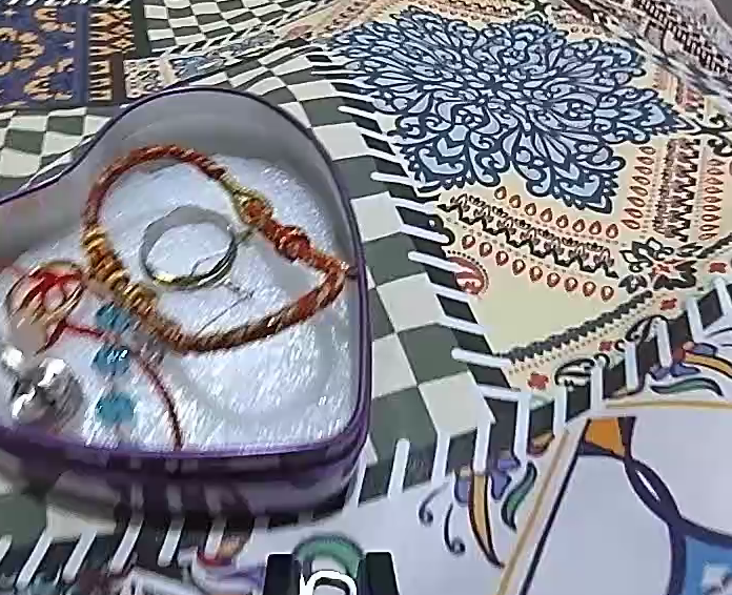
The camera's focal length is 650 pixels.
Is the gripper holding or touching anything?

The gripper doesn't appear to be holding anything, though only a small part of it is visible at the bottom edge.

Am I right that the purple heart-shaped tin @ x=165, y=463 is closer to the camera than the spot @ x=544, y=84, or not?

yes

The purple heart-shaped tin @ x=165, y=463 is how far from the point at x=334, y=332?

40 mm

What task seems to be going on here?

Possibly picking up or sorting jewellery

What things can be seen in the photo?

A heart-shaped container with a woven bracelet, a ring, blue beads, red cord and a shiny silvery item in it, on a colourful patterned cloth or covering, with part of the gripper at the bottom edge.

